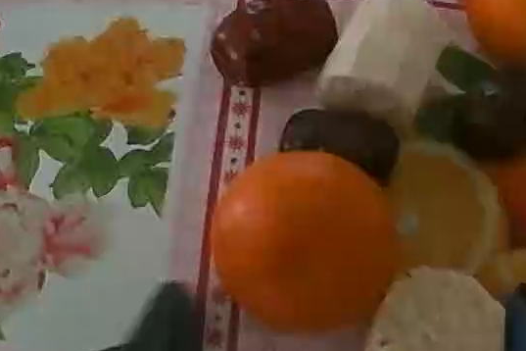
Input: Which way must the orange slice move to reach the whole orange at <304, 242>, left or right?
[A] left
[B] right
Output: [A]
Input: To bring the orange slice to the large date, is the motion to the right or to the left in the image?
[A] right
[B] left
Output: [B]
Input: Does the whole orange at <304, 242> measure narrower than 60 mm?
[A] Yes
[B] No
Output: [A]
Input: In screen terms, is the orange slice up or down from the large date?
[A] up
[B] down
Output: [B]
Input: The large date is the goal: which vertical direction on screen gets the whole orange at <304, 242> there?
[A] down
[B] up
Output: [B]
